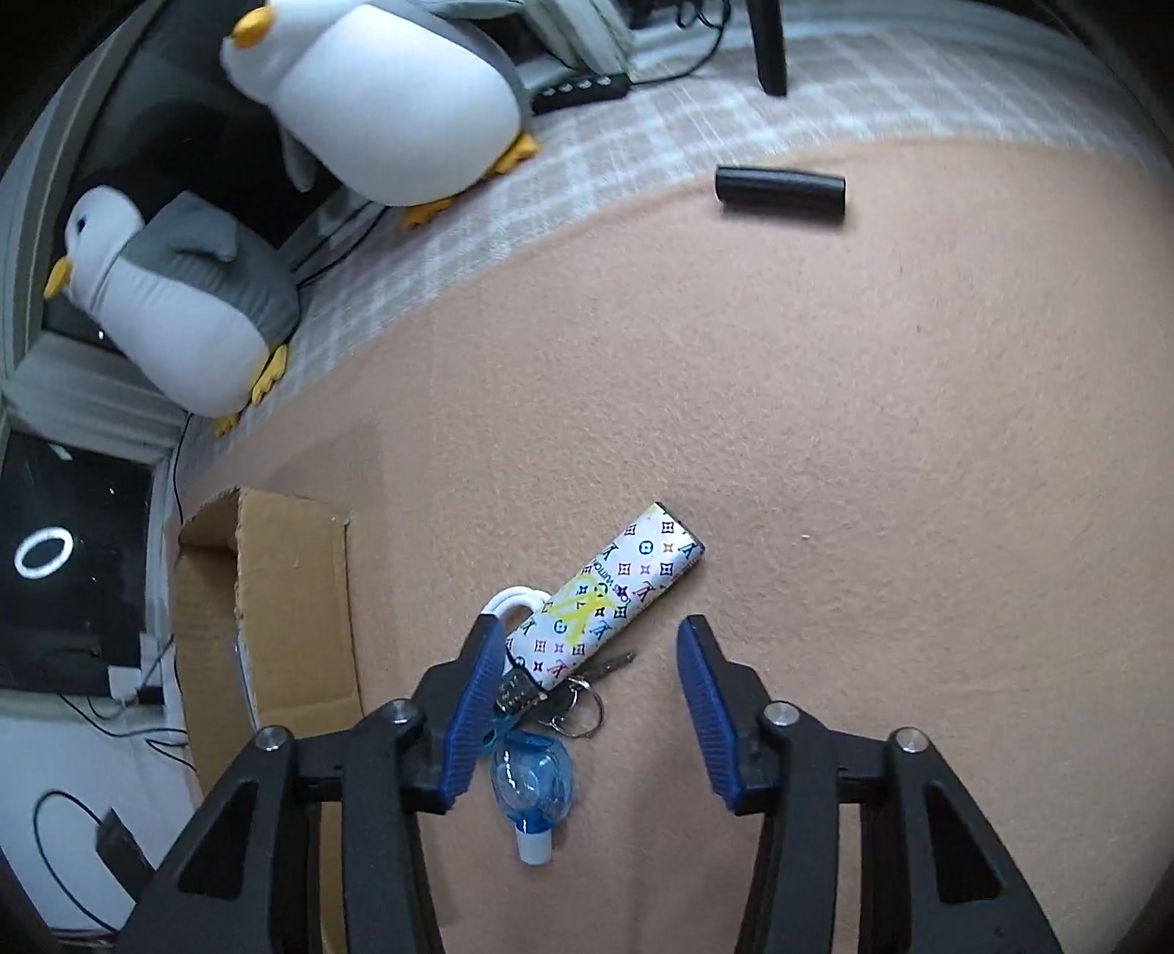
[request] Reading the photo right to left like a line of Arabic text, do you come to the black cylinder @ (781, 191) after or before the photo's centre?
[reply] before
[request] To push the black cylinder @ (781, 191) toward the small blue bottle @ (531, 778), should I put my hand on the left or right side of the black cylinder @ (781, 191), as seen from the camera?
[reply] right
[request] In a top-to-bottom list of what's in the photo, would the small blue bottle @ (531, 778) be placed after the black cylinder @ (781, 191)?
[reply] yes
